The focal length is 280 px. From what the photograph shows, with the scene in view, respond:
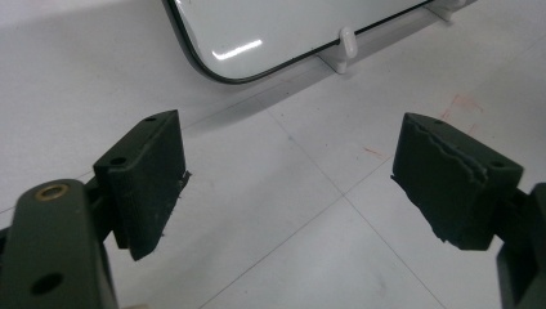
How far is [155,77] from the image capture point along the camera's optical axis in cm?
19.3

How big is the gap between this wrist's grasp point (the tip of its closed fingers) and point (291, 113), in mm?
92

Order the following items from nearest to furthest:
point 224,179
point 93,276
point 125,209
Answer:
1. point 93,276
2. point 125,209
3. point 224,179

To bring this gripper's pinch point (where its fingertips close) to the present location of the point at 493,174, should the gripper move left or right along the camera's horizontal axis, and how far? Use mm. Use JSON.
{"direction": "right", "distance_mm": 50}

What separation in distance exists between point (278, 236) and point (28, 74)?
18.9 cm

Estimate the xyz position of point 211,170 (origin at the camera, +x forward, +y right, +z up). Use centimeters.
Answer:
(16.4, -3.6, -0.9)

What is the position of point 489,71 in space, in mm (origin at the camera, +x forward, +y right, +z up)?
(263, 206, 79)

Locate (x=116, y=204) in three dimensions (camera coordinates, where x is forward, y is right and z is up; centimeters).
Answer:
(7.1, -4.0, -1.3)

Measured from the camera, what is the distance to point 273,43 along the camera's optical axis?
0.17 meters

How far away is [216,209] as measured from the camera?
152 mm

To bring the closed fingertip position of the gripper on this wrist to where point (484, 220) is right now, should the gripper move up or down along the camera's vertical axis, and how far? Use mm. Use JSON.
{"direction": "down", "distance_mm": 22}

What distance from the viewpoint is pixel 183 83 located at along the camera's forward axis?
0.20m

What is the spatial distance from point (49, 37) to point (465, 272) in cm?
30.9

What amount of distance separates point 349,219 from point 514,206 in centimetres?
9.7

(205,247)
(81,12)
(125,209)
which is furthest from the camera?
(81,12)

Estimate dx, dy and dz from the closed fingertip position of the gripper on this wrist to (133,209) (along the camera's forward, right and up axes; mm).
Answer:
(-36, -41, -19)

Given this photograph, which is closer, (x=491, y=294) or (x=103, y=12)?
(x=491, y=294)

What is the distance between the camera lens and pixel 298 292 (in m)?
0.14

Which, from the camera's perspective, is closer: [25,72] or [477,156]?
[477,156]

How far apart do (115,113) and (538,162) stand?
0.30m

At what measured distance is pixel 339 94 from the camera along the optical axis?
213 mm

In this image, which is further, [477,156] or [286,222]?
[286,222]

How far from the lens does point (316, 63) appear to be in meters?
0.23

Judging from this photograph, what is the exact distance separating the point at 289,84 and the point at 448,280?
0.16 metres

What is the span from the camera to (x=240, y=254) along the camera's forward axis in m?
0.14

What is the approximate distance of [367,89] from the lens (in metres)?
0.22
